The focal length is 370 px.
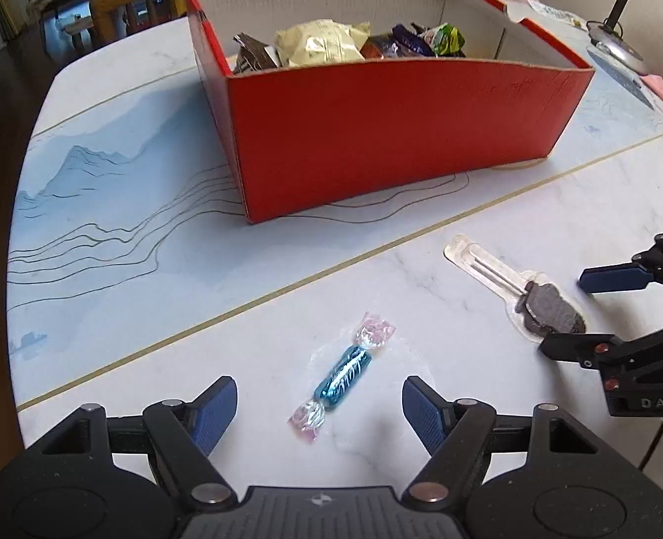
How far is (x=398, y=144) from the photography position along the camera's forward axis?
0.708 feet

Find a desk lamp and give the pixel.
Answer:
(619, 48)

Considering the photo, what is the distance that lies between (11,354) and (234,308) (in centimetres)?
16.4

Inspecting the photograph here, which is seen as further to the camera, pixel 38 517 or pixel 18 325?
pixel 18 325

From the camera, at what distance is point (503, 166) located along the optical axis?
28.4 cm

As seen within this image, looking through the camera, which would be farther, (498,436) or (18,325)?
(18,325)

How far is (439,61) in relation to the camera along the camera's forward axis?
0.163 meters

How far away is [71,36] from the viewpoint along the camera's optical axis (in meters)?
2.128

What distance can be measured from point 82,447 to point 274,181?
16.8 centimetres

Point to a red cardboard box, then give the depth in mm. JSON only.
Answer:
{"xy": [399, 122], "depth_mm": 199}

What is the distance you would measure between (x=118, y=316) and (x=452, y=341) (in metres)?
0.196

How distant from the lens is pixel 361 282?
8.53 inches

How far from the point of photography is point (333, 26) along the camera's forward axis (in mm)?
209

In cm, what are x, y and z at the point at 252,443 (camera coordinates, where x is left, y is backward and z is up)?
(3.9, -16.6, -8.5)

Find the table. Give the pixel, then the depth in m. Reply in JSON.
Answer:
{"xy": [125, 241], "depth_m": 0.221}

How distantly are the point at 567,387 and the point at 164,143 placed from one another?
13.57 inches

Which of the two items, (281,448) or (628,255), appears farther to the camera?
(628,255)

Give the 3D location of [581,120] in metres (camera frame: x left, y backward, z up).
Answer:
(-0.307, -0.354, 0.189)

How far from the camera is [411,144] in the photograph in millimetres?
221

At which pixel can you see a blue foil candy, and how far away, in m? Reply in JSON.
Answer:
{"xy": [342, 374], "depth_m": 0.179}

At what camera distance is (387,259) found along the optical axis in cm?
22.6
